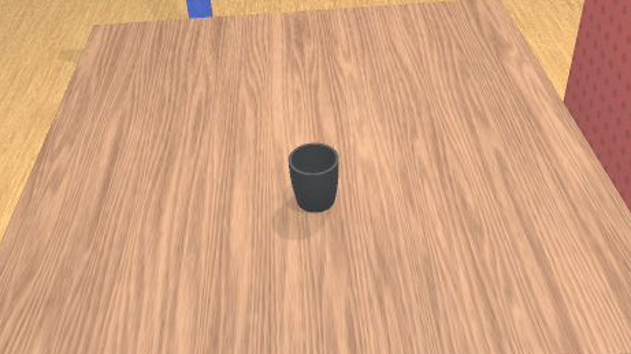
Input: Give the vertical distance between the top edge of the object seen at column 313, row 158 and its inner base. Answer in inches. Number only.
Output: 2.3
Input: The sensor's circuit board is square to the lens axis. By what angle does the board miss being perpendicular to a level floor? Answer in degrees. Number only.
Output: 41
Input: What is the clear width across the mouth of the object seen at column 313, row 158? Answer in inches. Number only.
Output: 2.0
